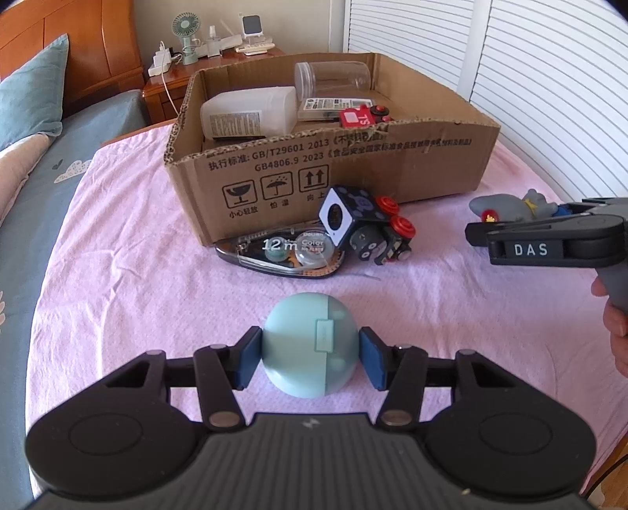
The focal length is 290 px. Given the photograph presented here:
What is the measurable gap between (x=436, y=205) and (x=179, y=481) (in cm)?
25.1

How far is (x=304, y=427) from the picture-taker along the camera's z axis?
5.7 cm

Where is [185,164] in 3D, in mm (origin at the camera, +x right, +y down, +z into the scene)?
(-70, -56, 147)

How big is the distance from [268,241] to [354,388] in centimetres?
10.9

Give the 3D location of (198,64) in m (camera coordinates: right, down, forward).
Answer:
(-0.378, -0.671, 0.767)

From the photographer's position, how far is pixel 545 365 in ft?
0.469

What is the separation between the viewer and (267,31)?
0.934 meters

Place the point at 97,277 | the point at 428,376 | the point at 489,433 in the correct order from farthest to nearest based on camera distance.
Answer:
the point at 97,277, the point at 428,376, the point at 489,433

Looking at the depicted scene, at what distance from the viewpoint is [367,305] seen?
0.586 feet

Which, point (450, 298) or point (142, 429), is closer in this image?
point (142, 429)

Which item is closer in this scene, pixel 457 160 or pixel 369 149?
pixel 369 149

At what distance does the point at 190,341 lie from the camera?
164mm

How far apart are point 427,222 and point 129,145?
0.372 metres

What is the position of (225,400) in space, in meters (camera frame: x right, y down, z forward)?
(-0.022, 0.036, 0.068)

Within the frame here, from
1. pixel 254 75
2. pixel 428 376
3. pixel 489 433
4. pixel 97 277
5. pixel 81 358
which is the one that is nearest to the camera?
pixel 489 433

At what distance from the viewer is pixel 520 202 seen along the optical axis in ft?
0.603

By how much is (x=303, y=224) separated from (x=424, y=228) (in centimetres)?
9.5

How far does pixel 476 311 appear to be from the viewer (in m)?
0.172

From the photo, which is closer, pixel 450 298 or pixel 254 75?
pixel 450 298

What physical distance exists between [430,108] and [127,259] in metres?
0.329

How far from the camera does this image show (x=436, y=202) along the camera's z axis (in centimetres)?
23.4

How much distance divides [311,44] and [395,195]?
1236mm

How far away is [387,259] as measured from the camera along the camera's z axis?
197 millimetres
